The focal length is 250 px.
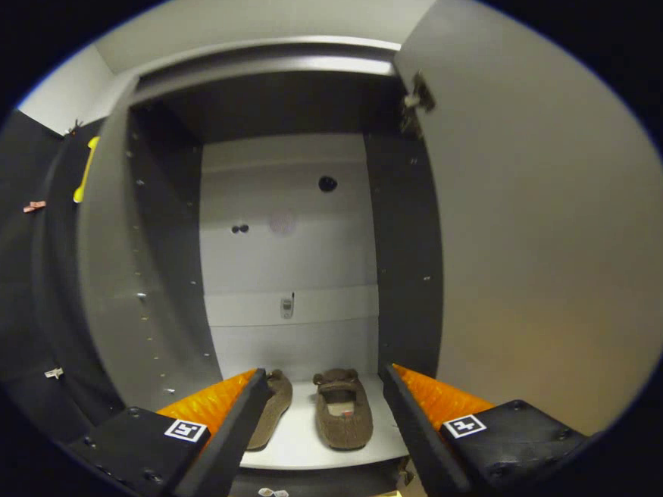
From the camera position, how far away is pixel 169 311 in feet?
0.93

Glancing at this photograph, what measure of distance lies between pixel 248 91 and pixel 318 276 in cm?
37.4

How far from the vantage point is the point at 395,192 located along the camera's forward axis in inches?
13.20

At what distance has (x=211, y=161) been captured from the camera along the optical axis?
17.26 inches

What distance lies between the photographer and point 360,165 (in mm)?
462

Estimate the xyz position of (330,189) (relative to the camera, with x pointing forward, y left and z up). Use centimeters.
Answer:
(46.0, 0.1, 13.0)

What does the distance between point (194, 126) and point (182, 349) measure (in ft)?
1.40

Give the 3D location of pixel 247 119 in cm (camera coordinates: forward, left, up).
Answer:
(35.9, 14.2, 26.0)

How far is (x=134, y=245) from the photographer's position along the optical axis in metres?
0.22

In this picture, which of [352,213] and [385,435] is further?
[352,213]

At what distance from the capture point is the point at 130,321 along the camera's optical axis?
0.637ft

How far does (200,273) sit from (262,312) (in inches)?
5.75

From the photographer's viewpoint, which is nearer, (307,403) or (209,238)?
(307,403)

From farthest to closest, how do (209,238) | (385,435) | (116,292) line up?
1. (209,238)
2. (385,435)
3. (116,292)

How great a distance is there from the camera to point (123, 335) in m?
0.17

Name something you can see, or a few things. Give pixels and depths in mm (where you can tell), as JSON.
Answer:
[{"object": "yellow handle", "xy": [86, 169]}, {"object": "shoe cabinet", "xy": [282, 233], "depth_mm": 448}]

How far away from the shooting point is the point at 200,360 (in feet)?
1.13

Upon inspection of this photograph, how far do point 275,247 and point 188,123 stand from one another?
31.1 centimetres
